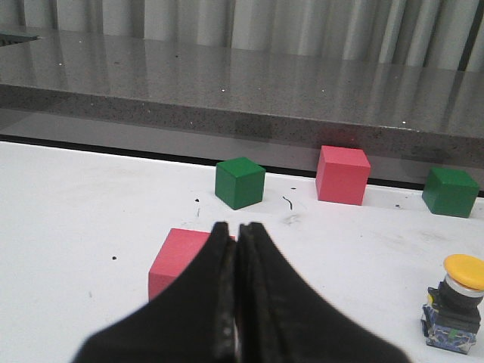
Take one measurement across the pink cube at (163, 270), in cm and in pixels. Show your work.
True span: about 6.4 cm
Edge pixels: (147, 295), (191, 229)
Apparent span = sqrt((191 - 147)^2 + (295 - 229)^2) = 79 px
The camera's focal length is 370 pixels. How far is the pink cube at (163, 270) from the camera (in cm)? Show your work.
Distance from the camera = focal length * true span / apparent span = 370 * 6.4 / 79 = 30.0 cm
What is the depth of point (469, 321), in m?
0.295
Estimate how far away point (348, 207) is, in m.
0.512
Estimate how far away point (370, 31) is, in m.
1.107
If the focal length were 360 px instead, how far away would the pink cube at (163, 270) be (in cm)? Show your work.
Distance from the camera = focal length * true span / apparent span = 360 * 6.4 / 79 = 29.2 cm
